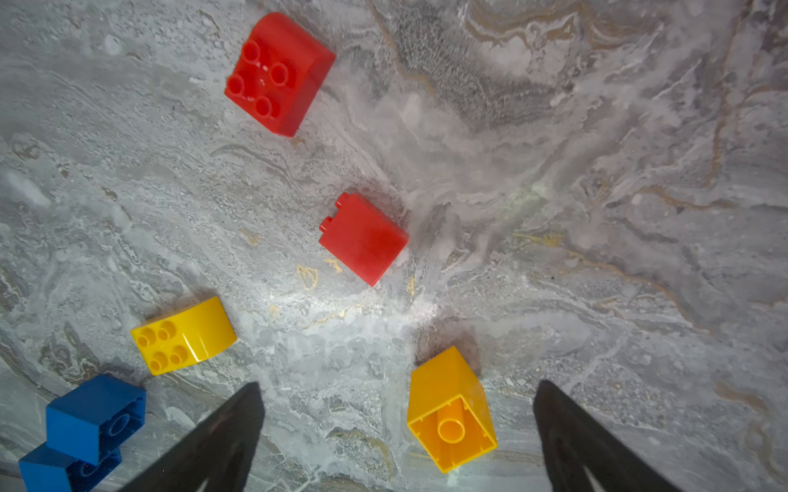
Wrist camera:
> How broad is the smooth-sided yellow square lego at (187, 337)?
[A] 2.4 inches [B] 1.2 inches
B
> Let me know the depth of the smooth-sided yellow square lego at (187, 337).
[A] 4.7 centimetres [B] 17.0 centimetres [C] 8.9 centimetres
B
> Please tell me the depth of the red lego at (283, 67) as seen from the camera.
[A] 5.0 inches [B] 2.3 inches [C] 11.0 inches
A
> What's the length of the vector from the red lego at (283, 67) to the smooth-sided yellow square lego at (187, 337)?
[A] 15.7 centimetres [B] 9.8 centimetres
A
